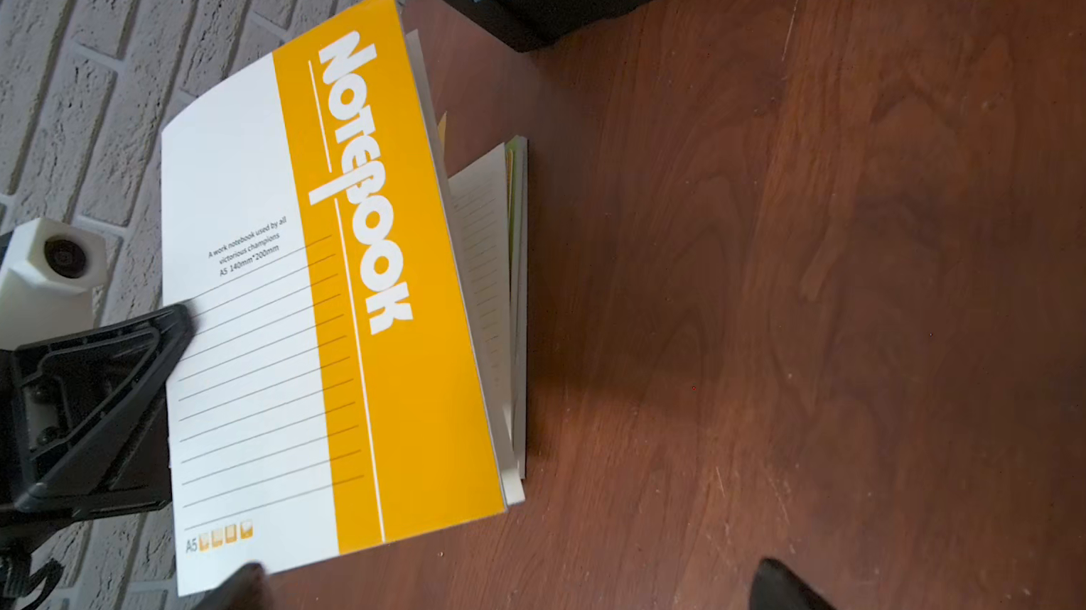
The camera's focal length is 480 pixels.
**In the real world, how wide is the notebook at [345, 268], in metres? Reply in plain English.**
The real width of the notebook at [345, 268] is roughly 0.182 m.

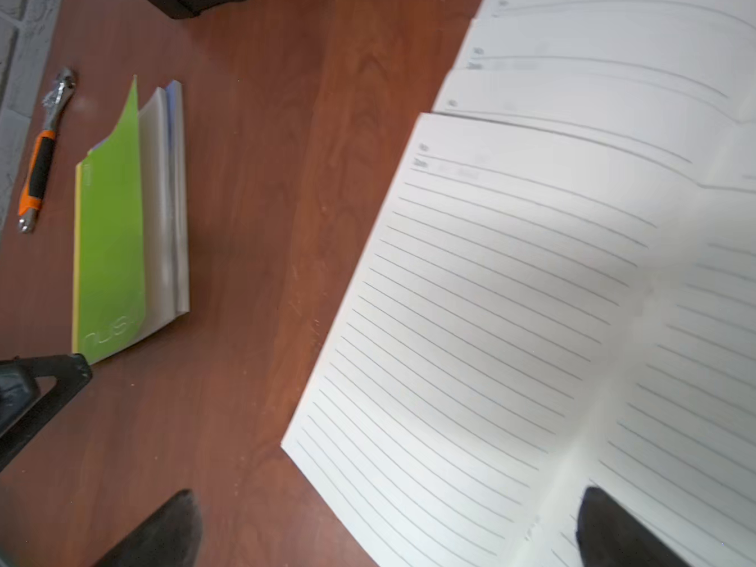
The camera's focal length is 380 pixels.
**In the real world, how wide is the lined page at [497, 292], in metres? Reply in plain English.**
The real width of the lined page at [497, 292] is roughly 0.128 m.

